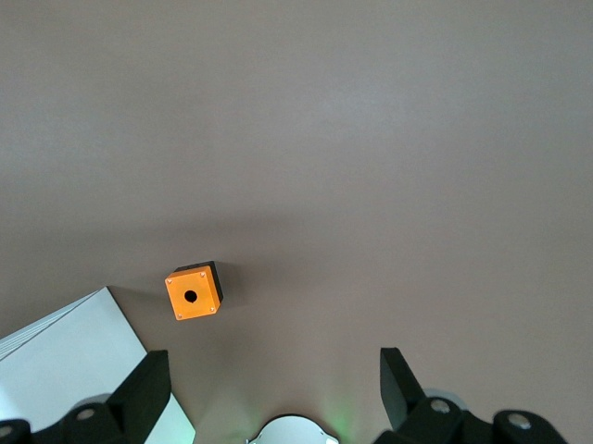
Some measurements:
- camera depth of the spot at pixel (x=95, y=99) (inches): 23.9
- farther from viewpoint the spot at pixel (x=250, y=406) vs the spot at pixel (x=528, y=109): spot at pixel (x=250, y=406)
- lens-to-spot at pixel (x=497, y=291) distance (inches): 26.3
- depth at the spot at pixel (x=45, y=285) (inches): 26.6
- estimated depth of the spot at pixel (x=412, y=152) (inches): 24.4
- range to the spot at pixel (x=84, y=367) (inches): 20.9
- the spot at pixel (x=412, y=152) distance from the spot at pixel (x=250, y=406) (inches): 23.1
